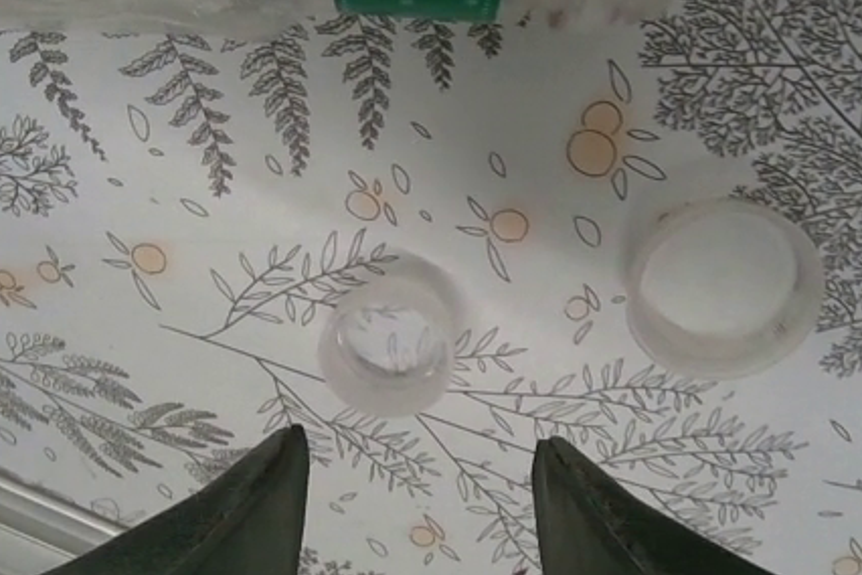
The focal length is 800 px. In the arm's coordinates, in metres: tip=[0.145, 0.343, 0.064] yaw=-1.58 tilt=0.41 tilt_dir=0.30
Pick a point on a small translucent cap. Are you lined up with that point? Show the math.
Small translucent cap: pixel (727, 276)
Where the gripper would land: (450, 323)
Gap right in the picture ~ 0.064 m
Gap up in the picture ~ 0.017 m
Picture right, in the arm's axes = (cos(yaw), sin(yaw)) = (cos(-1.58), sin(-1.58)) = (-0.009, -1.000)
Picture up, in the arm's axes = (-sin(yaw), cos(yaw)) = (1.000, -0.009)
Move = gap right * picture right + gap up * picture up = 0.064 * (-0.009, -1.000) + 0.017 * (1.000, -0.009) = (0.016, -0.064) m
Goal = tip + move = (0.145, 0.343) + (0.016, -0.064) = (0.161, 0.279) m
Length of the move = sqrt(0.016**2 + (-0.064)**2) = 0.066 m
Lined up (within 0.02 m)? 0.066 >= 0.02, so no
